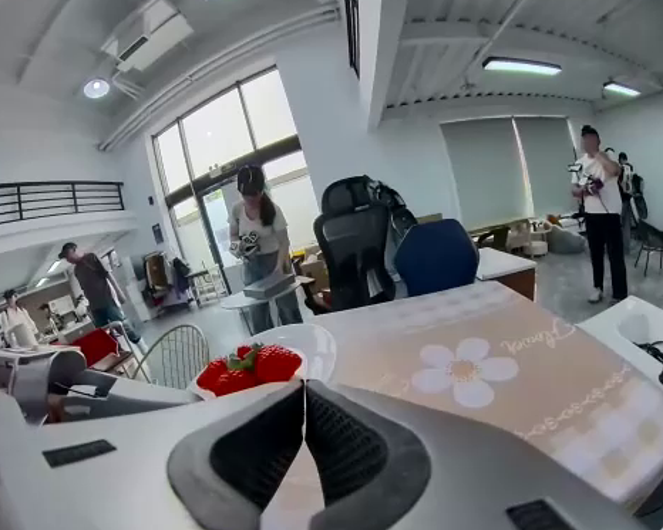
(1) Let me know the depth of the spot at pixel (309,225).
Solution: ~4.093 m
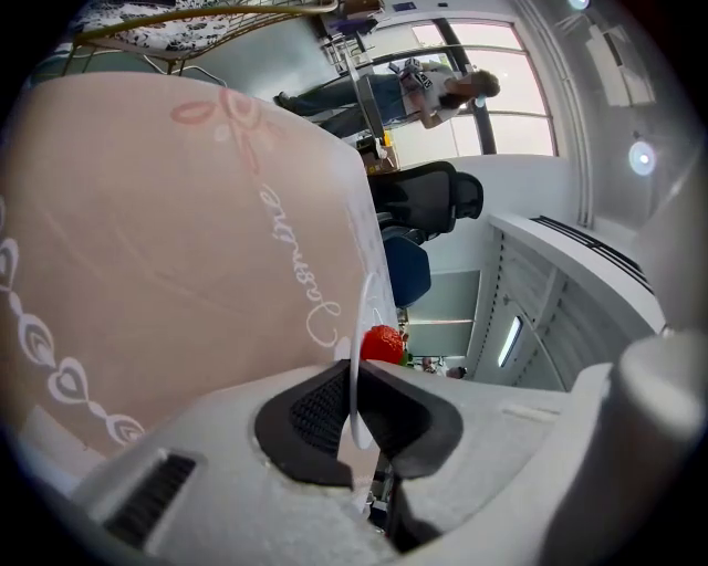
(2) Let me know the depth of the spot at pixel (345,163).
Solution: ~0.275 m
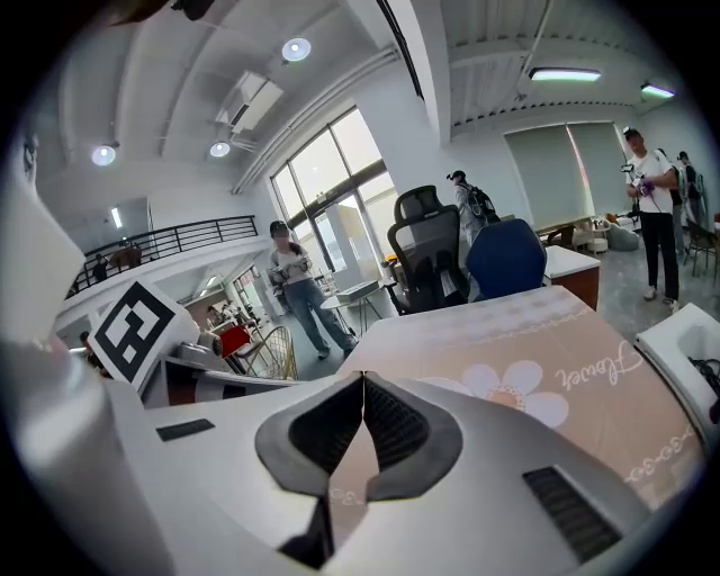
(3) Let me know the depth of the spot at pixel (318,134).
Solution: ~3.553 m
